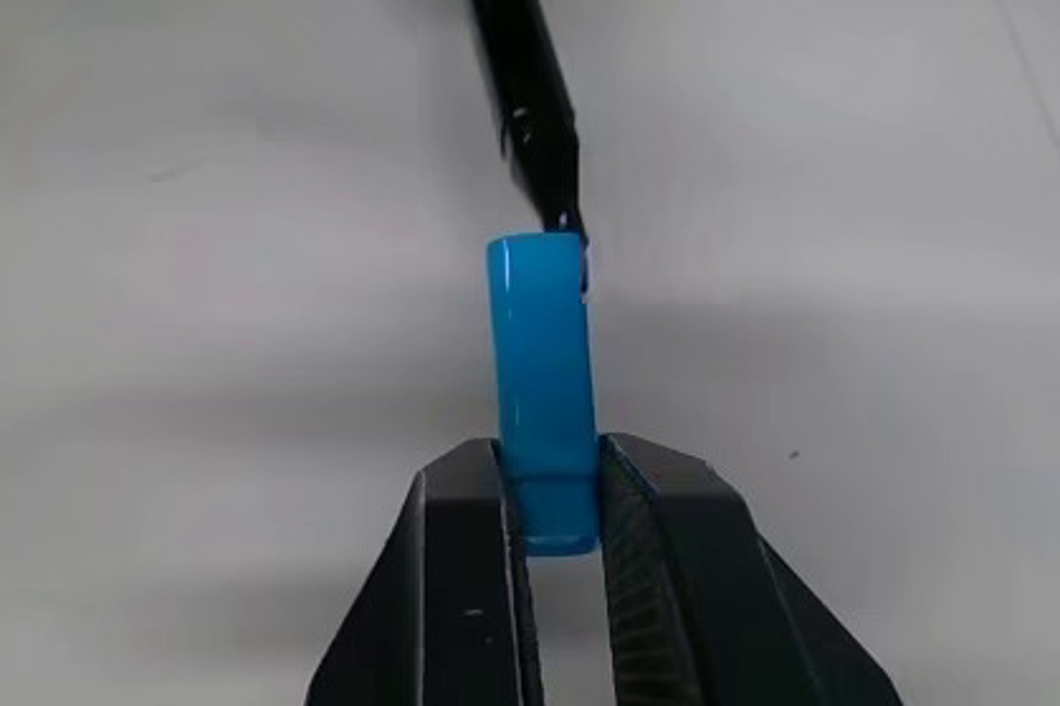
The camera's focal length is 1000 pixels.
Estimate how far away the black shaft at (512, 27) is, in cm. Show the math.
Real span ≈ 1.0 cm
Opposite edges: (478, 36), (542, 21)
Apparent span = √((542 - 478)² + (36 - 21)²) = 66 px
Distance from the camera = focal length · real span / apparent span = 1000 · 1.0 / 66 = 15.2 cm
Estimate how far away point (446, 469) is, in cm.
9.2
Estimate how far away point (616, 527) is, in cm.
9.1
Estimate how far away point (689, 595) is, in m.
0.068
